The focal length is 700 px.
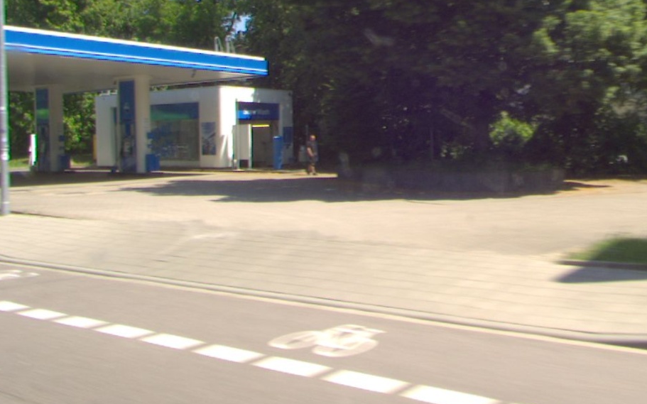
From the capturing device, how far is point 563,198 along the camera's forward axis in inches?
745

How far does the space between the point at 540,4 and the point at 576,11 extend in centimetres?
157

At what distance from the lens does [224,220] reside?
1439 centimetres

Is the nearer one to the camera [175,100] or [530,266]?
[530,266]

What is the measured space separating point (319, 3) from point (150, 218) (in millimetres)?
8893

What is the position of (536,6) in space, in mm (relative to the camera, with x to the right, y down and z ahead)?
(6022, -5333, 18846)

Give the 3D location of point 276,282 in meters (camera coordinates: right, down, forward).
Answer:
(-0.52, 0.91, 8.53)

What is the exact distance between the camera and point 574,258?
26.7 feet

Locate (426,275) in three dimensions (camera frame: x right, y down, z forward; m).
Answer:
(1.21, 0.83, 8.11)

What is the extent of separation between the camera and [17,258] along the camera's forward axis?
11.7m

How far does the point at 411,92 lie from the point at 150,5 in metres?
43.1

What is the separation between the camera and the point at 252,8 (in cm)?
5040

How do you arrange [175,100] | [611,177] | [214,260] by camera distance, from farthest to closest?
[175,100]
[611,177]
[214,260]

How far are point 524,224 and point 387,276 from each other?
5034 millimetres

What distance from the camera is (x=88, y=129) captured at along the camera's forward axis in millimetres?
57215

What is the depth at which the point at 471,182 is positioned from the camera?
22.0 m

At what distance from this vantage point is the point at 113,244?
12.1 meters

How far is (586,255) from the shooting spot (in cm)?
819

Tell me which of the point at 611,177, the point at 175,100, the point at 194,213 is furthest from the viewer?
the point at 175,100

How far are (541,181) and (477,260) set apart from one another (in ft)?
46.2

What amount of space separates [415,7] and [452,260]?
12033 mm

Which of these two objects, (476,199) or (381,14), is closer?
(476,199)

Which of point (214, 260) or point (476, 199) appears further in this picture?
point (476, 199)
